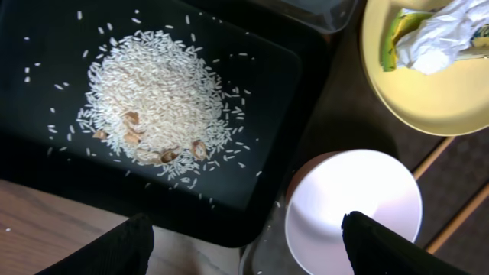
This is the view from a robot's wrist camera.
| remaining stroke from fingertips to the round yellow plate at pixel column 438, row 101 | 165 mm |
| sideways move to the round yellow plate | 191 mm to the right |
